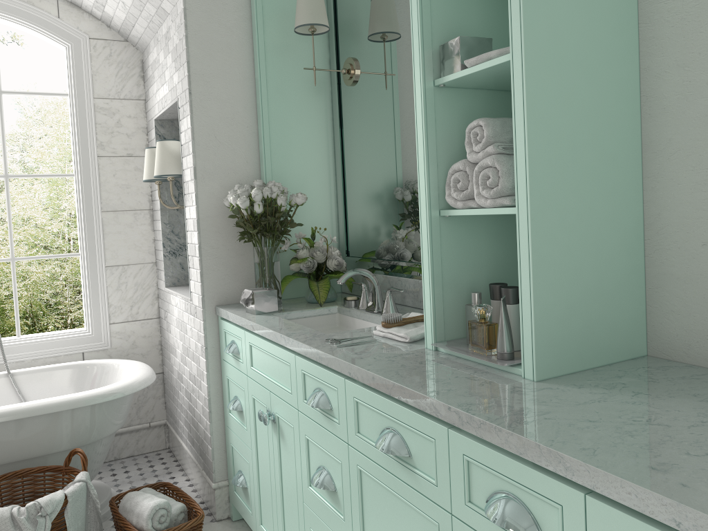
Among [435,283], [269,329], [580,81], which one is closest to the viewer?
[580,81]

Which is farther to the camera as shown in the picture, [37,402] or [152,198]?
[152,198]

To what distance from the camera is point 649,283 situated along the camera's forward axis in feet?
5.80

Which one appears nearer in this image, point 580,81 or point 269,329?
point 580,81

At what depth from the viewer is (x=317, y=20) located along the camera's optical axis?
10.0 feet

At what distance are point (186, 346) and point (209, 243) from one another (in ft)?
2.46

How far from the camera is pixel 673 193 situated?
5.53 ft

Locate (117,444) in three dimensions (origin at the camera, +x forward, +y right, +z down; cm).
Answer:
(414, -159, 138)

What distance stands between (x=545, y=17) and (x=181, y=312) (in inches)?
108

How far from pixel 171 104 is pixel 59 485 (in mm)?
2037

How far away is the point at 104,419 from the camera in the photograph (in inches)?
125

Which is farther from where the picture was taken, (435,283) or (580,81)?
(435,283)

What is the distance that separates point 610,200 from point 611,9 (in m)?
0.53

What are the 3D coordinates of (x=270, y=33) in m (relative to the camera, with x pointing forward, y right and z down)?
(3.26, -0.44, -1.10)

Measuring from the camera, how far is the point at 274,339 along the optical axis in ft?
8.06

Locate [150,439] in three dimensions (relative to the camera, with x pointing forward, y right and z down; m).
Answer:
(4.24, -1.41, 1.38)

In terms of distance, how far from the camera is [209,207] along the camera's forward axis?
3.18 meters

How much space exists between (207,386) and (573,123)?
2.33 metres

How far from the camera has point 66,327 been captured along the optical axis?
8.61 metres

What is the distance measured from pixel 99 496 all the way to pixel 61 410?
75 cm

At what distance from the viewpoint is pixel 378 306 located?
2754mm

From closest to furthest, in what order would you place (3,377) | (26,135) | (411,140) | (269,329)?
(269,329) → (411,140) → (3,377) → (26,135)

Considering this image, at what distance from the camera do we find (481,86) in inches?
79.0
